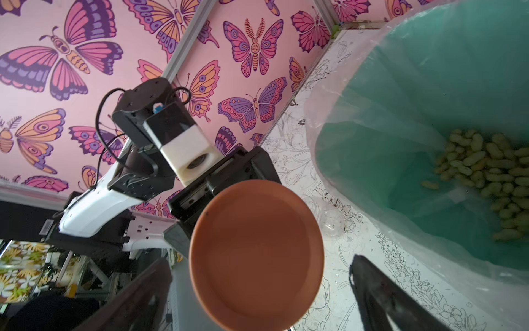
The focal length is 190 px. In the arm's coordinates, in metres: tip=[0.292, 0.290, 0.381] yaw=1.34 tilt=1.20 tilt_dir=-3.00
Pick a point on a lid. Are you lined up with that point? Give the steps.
Lid: pixel (256, 255)
Spot straight below the gripper: (282, 271)
Gap right in the picture ~ -0.009 m
Gap up in the picture ~ 0.008 m
Picture right, in the arm's axes = (cos(yaw), sin(yaw)) = (cos(1.34), sin(1.34)) = (0.229, 0.973)
Picture up, in the arm's axes = (-sin(yaw), cos(yaw)) = (-0.973, 0.229)
Move = gap right * picture right + gap up * picture up = -0.009 * (0.229, 0.973) + 0.008 * (-0.973, 0.229) = (-0.010, -0.007) m
Goal = tip + move = (0.292, 0.290) + (-0.010, -0.007) = (0.282, 0.283) m
Length of the move = sqrt((-0.010)**2 + (-0.007)**2) = 0.012 m
Lined up (within 0.02 m)? 0.012 < 0.02, so yes
